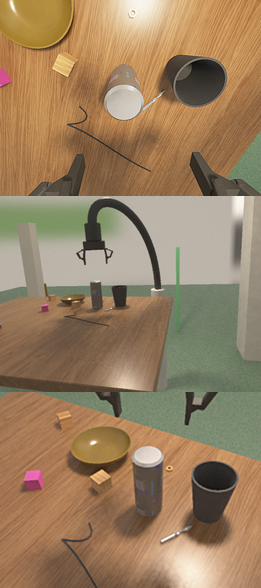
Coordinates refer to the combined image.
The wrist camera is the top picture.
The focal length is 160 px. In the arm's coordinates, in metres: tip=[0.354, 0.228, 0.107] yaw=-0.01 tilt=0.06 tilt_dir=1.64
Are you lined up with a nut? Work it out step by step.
Nut: pixel (135, 12)
Spot straight below the gripper: (132, 114)
Offset right in the image ≈ 0.012 m
Offset up in the image ≈ 0.131 m
Image right, in the arm's axes = (cos(yaw), sin(yaw)) = (cos(-0.01), sin(-0.01)) = (1.000, -0.010)
Image up, in the arm's axes = (-sin(yaw), cos(yaw)) = (0.010, 1.000)
Move = offset right · image right + offset up · image up = 0.012 · (1.000, -0.010) + 0.131 · (0.010, 1.000) = (0.013, 0.131) m
Goal = tip + move = (0.354, 0.228) + (0.013, 0.131) = (0.367, 0.359) m
Length of the move = √(0.013² + 0.131²) = 0.132 m
Lined up (within 0.02 m)? 0.132 ≥ 0.02, so no
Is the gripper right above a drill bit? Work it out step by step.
Drill bit: pixel (153, 100)
Spot straight below the gripper: (132, 114)
Offset right in the image ≈ 0.051 m
Offset up in the image ≈ -0.040 m, after correcting for the viewing angle (in raw pixels, the point is above the landing spot)
Image right, in the arm's axes = (cos(yaw), sin(yaw)) = (cos(-0.01), sin(-0.01)) = (1.000, -0.010)
Image up, in the arm's axes = (-sin(yaw), cos(yaw)) = (0.010, 1.000)
Move = offset right · image right + offset up · image up = 0.051 · (1.000, -0.010) + (-0.040) · (0.010, 1.000) = (0.051, -0.041) m
Goal = tip + move = (0.354, 0.228) + (0.051, -0.041) = (0.405, 0.187) m
Length of the move = √(0.051² + (-0.041)²) = 0.065 m
Lined up (within 0.02 m)? 0.065 ≥ 0.02, so no
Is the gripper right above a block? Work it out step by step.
Block: pixel (65, 63)
Spot straight below the gripper: (132, 114)
Offset right in the image ≈ -0.117 m
Offset up in the image ≈ 0.050 m
Image right, in the arm's axes = (cos(yaw), sin(yaw)) = (cos(-0.01), sin(-0.01)) = (1.000, -0.010)
Image up, in the arm's axes = (-sin(yaw), cos(yaw)) = (0.010, 1.000)
Move = offset right · image right + offset up · image up = -0.117 · (1.000, -0.010) + 0.050 · (0.010, 1.000) = (-0.117, 0.051) m
Goal = tip + move = (0.354, 0.228) + (-0.117, 0.051) = (0.237, 0.279) m
Length of the move = √((-0.117)² + 0.051²) = 0.128 m
Lined up (within 0.02 m)? 0.128 ≥ 0.02, so no
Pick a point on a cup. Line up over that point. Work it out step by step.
Cup: pixel (196, 79)
Spot straight below the gripper: (132, 114)
Offset right in the image ≈ 0.124 m
Offset up in the image ≈ 0.014 m
Image right, in the arm's axes = (cos(yaw), sin(yaw)) = (cos(-0.01), sin(-0.01)) = (1.000, -0.010)
Image up, in the arm's axes = (-sin(yaw), cos(yaw)) = (0.010, 1.000)
Move = offset right · image right + offset up · image up = 0.124 · (1.000, -0.010) + 0.014 · (0.010, 1.000) = (0.124, 0.013) m
Goal = tip + move = (0.354, 0.228) + (0.124, 0.013) = (0.478, 0.241) m
Length of the move = √(0.124² + 0.013²) = 0.125 m
Already lined up (within 0.02 m)? 0.125 ≥ 0.02, so no
